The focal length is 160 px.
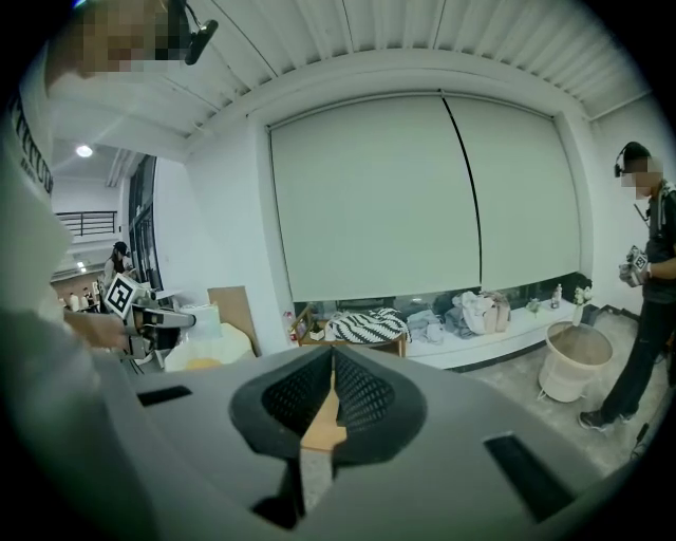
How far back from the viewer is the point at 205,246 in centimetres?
145.8

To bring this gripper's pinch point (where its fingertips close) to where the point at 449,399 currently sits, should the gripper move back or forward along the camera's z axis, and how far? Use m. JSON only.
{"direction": "back", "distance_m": 0.068}

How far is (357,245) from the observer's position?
129.8 cm

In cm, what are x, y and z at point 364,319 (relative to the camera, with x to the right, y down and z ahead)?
(21.3, 36.6, 108.2)

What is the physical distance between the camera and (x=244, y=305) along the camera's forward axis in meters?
1.435

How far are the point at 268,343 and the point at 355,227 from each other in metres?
1.398

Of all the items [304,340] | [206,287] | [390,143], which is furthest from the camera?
[206,287]

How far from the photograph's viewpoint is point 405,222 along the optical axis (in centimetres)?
117.8

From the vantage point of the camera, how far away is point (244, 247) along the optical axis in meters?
1.326

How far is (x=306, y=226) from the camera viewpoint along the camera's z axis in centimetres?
137.5

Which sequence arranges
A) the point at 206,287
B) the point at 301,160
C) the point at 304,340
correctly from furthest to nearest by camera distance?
the point at 206,287
the point at 301,160
the point at 304,340

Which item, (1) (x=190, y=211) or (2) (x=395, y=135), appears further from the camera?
(1) (x=190, y=211)

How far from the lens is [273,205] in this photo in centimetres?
138.4

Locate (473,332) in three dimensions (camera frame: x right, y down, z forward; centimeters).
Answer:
(109.4, 51.0, 97.1)

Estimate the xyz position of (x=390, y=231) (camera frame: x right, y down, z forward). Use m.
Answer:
(0.443, -0.286, 1.218)

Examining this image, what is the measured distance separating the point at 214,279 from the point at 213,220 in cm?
62.9

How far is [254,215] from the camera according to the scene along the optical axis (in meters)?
1.248

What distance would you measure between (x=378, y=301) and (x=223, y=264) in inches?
69.35

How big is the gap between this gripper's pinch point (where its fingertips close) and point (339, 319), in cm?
102.0

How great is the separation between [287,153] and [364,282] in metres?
1.399

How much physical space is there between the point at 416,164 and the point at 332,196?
74.8 cm

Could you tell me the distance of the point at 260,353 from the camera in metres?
1.510

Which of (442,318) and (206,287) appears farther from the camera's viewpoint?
(206,287)

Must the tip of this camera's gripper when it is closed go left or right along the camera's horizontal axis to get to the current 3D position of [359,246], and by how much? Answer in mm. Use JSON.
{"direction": "right", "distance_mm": 212}

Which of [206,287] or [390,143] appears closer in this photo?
[390,143]

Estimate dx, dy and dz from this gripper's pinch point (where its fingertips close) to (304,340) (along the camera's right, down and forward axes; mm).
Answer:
(-192, 433, 889)

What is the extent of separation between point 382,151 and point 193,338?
1.560 meters
